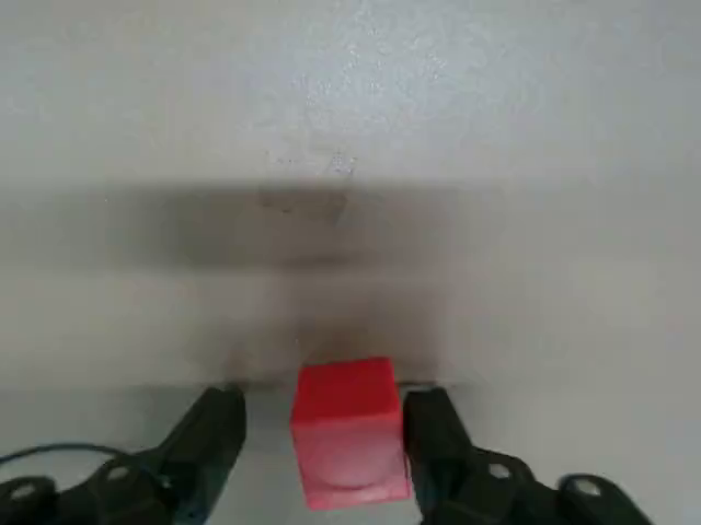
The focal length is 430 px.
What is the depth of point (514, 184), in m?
0.143
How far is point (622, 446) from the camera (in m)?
0.172
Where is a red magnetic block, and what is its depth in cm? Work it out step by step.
Position in the image: (346, 412)
Edges: (339, 363), (357, 503)
Apparent span = sqrt((357 - 339)^2 + (503 - 363)^2) = 141 px
Real span ≈ 4.6 cm
Depth = focal length * real span / apparent span = 430 * 4.6 / 141 = 14.0 cm
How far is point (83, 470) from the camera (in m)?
0.171
